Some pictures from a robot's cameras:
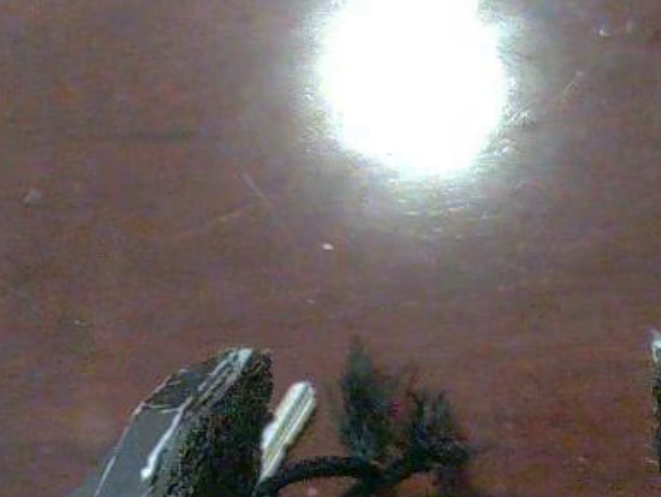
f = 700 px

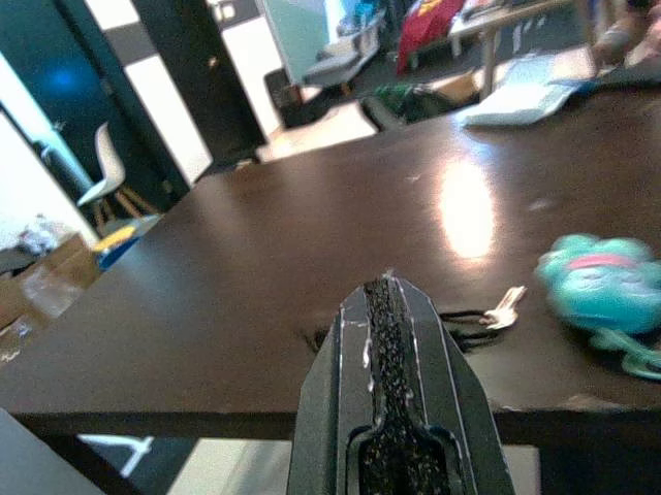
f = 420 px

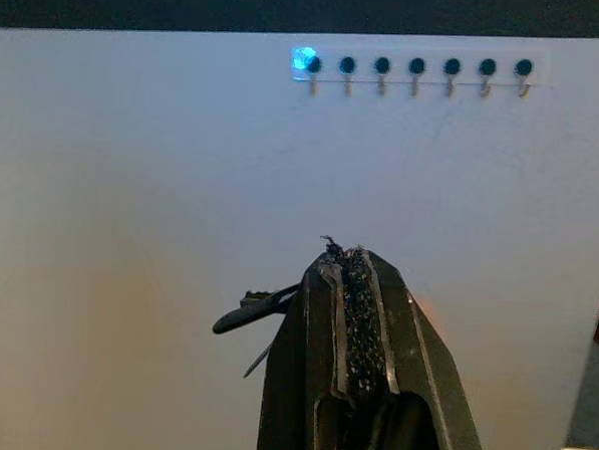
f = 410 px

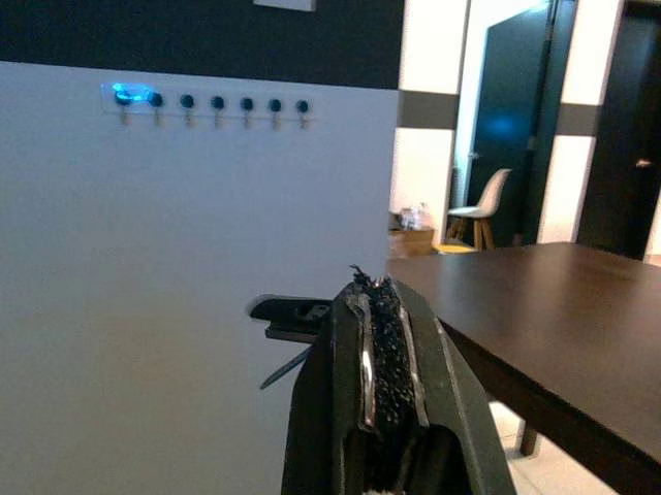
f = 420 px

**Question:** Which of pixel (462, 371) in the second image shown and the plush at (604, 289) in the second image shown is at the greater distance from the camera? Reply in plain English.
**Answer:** Between pixel (462, 371) in the second image shown and the plush at (604, 289) in the second image shown, the object deeper in the scene is the plush at (604, 289) in the second image shown.

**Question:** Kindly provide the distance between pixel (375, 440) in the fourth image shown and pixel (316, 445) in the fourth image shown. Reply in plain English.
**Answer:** A straight line from pixel (375, 440) in the fourth image shown to pixel (316, 445) in the fourth image shown would be 0.01m long.

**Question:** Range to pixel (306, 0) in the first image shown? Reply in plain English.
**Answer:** Relative to the camera, pixel (306, 0) in the first image shown sits at a depth of 0.18m.

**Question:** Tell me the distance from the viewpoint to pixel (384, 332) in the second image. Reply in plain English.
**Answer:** The distance from the camera to pixel (384, 332) in the second image is 0.08m.

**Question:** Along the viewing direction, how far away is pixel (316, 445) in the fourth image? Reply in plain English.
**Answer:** The z-distance from the camera to pixel (316, 445) in the fourth image is 0.07m.

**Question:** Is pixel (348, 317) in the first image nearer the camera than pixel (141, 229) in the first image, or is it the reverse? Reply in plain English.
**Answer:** In the comparison between pixel (348, 317) in the first image and pixel (141, 229) in the first image, the closer to the camera is pixel (348, 317) in the first image.

